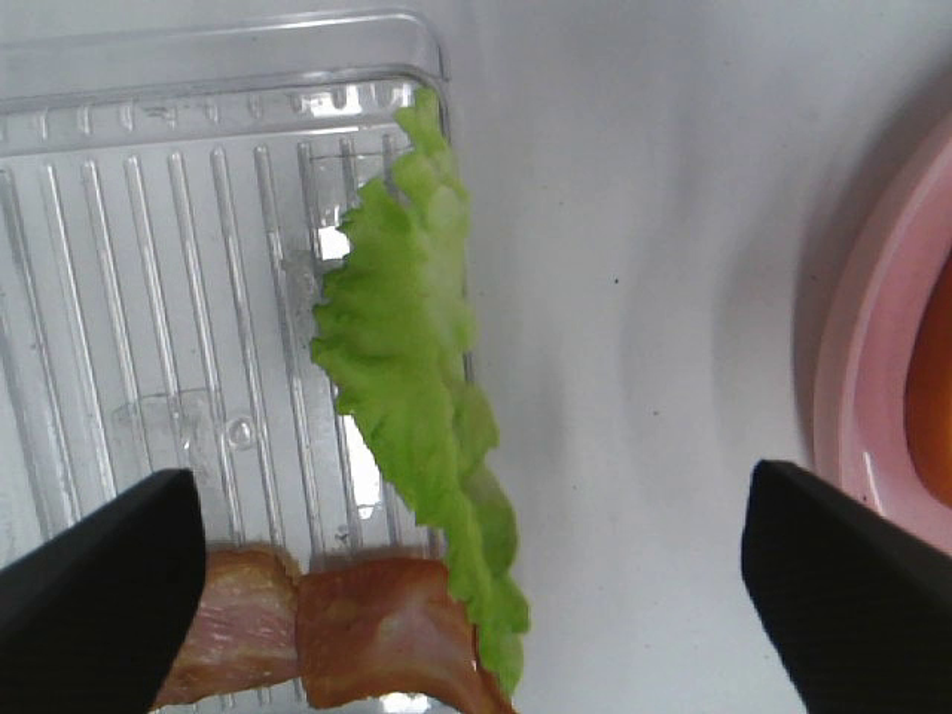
Are my fingertips within 6 centimeters of the tray at (x=149, y=296)? Reply YES or NO.
NO
